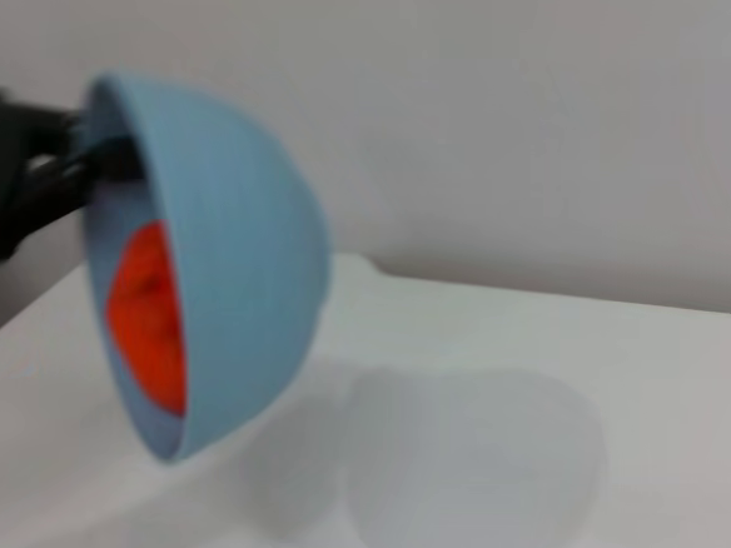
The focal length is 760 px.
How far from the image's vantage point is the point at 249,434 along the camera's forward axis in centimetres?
51.4

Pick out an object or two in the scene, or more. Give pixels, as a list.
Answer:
- orange (148, 309)
- bowl (253, 247)

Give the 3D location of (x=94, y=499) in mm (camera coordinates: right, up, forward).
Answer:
(-184, -153, 518)

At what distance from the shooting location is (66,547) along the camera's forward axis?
49.0cm

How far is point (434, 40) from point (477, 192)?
11.3cm

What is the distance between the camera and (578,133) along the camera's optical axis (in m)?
0.511

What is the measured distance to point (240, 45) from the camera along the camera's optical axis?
605mm

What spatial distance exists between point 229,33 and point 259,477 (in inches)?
13.59

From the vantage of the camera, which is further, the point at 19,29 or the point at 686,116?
the point at 19,29

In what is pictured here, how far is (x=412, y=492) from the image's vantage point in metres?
0.421

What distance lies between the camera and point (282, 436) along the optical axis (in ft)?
1.643

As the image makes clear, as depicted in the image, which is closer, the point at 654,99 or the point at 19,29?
the point at 654,99

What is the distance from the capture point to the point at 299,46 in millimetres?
578

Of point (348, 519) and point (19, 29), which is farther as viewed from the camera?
point (19, 29)

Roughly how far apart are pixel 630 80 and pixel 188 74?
1.191ft

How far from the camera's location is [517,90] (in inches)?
20.41

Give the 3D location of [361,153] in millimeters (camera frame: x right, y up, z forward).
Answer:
(-3, 97, 606)

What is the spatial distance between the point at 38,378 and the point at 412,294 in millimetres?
351
